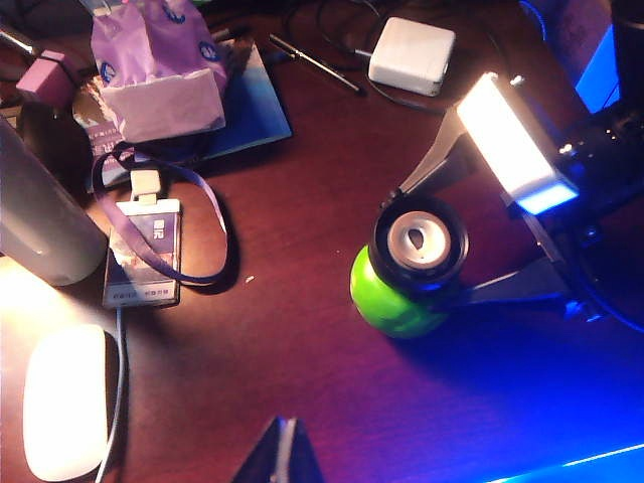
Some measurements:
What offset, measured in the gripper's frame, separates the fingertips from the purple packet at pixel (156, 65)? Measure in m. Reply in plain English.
Shift 0.143m left, 0.021m up and 0.351m forward.
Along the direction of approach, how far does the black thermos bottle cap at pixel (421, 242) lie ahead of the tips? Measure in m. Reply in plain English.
0.196m.
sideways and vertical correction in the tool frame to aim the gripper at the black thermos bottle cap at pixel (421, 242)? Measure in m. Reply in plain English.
The gripper should go 0.066m right and 0.064m down.
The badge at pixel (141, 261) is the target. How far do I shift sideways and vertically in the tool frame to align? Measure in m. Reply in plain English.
Shift 0.161m left and 0.131m down.
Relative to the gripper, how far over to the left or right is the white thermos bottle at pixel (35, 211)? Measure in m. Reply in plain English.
Roughly 0.203m left.
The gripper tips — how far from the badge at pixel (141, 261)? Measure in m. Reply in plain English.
About 0.348m from the badge at pixel (141, 261).
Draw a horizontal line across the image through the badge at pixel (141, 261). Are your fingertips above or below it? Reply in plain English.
In the image, the fingertips are below the badge at pixel (141, 261).
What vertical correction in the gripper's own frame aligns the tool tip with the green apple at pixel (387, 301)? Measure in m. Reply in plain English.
Move 0.107m down.
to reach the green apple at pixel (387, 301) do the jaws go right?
yes
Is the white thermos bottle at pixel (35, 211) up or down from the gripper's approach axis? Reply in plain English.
Move down.
